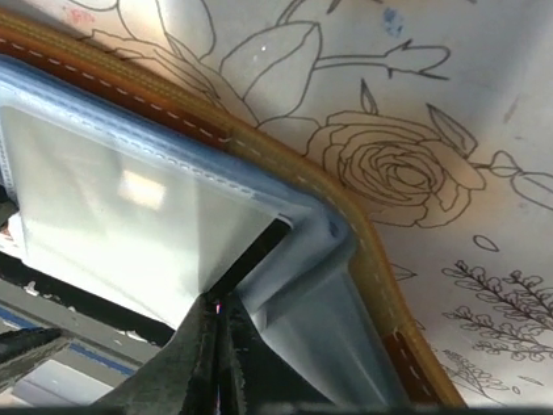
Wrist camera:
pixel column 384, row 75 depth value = 74 mm
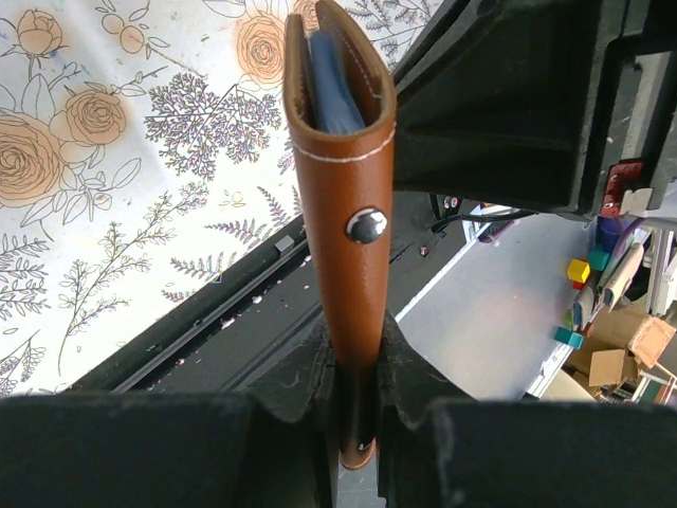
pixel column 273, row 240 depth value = 328 mm
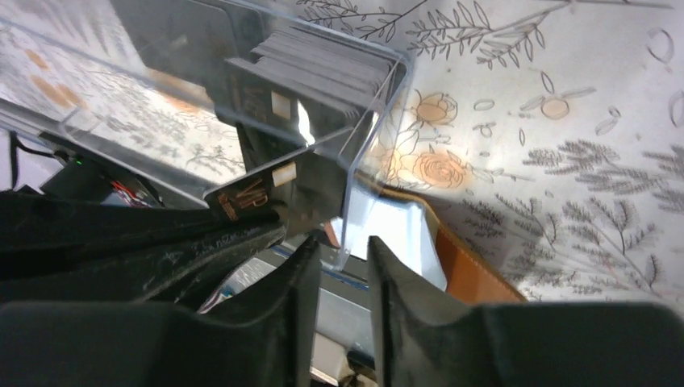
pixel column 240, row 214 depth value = 136 mm
